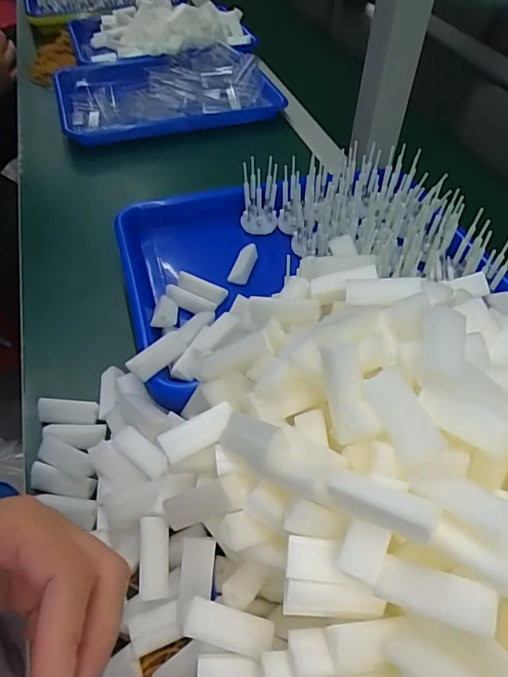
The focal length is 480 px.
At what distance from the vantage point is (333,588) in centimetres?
21.5

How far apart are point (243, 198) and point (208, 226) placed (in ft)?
0.153

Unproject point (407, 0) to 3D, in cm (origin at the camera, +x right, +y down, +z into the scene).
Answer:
(17.1, -37.6, 53.2)

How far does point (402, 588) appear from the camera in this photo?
0.197 meters

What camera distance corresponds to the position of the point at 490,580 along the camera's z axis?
18.5 cm

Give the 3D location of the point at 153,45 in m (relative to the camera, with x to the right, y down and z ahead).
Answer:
(-0.178, -0.520, 0.850)

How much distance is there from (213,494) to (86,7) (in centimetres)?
119.3

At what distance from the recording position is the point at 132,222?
0.497 m

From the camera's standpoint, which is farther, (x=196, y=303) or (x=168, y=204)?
(x=168, y=204)

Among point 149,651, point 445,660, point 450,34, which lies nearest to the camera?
point 445,660

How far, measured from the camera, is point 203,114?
727 mm

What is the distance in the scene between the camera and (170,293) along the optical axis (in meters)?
0.430

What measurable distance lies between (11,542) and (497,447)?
218 millimetres

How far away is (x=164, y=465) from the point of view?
30.9 centimetres

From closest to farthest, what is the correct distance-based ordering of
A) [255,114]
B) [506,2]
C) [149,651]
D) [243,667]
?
[243,667] < [149,651] < [255,114] < [506,2]

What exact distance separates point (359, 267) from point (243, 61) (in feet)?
2.092

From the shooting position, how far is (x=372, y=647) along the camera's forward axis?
207 mm

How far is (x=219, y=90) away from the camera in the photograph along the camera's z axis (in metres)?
0.765

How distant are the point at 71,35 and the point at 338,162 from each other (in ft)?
2.001

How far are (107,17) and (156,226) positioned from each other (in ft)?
2.508

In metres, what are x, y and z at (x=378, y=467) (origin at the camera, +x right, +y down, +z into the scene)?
(0.058, 0.061, 0.224)

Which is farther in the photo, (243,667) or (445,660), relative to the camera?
(243,667)
